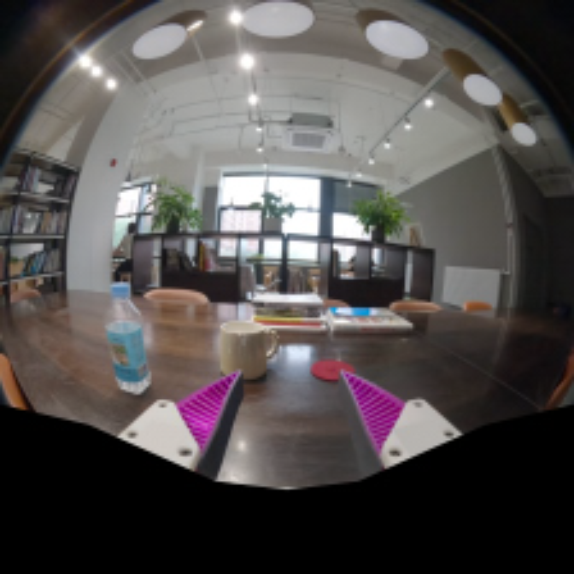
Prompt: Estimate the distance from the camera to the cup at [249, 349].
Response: 37 cm

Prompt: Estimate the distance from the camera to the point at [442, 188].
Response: 364 cm

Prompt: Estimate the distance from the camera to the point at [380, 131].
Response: 382 cm

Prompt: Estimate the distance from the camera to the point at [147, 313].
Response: 73 cm

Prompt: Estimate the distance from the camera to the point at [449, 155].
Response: 313 cm

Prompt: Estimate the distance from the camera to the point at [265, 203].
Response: 194 cm

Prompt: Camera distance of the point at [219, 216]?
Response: 614 cm

